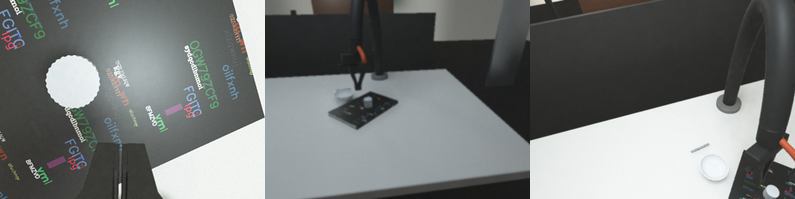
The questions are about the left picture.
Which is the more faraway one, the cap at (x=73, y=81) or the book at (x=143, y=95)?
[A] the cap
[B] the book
B

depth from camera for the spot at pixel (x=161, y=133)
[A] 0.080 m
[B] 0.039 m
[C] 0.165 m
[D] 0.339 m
C

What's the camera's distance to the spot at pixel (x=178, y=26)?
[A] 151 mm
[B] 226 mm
A

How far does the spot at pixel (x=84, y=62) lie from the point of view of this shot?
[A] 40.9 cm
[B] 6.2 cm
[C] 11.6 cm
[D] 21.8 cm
C

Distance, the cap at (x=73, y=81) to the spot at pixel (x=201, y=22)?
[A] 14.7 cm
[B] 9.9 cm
B

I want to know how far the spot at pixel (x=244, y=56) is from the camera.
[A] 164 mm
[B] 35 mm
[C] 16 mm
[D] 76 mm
A

